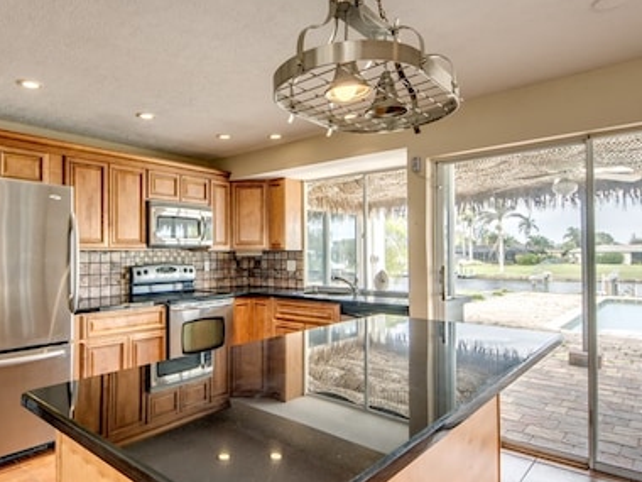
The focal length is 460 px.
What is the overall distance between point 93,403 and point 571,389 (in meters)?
3.09

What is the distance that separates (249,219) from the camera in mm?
4932

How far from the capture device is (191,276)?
468cm

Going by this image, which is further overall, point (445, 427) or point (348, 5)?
point (348, 5)

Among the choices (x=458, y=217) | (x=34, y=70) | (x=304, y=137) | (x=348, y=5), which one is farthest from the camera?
(x=304, y=137)

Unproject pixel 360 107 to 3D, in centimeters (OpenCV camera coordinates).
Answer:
(12, -47, 165)

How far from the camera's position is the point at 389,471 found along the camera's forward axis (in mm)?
954

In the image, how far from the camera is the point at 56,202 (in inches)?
109

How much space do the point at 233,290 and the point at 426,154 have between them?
2.68 m

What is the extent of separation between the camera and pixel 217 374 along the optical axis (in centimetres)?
150

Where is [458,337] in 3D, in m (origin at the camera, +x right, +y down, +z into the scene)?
(0.58, 0.43, 2.18)

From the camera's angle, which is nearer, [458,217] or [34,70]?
[34,70]

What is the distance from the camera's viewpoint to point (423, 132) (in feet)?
11.9

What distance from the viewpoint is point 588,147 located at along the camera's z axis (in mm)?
3180

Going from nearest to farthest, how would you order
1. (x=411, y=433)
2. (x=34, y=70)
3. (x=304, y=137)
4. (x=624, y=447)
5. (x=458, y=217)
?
(x=411, y=433), (x=34, y=70), (x=624, y=447), (x=458, y=217), (x=304, y=137)

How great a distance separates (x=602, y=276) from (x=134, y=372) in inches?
114

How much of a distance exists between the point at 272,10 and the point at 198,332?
2993mm

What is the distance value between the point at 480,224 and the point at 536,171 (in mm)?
490

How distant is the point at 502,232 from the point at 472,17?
1.71 m

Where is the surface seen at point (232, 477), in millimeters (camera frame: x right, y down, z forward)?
(-169, 436, 832)

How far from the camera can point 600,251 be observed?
3.18 meters

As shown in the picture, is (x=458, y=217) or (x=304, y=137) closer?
(x=458, y=217)

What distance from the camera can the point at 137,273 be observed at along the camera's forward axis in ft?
13.5
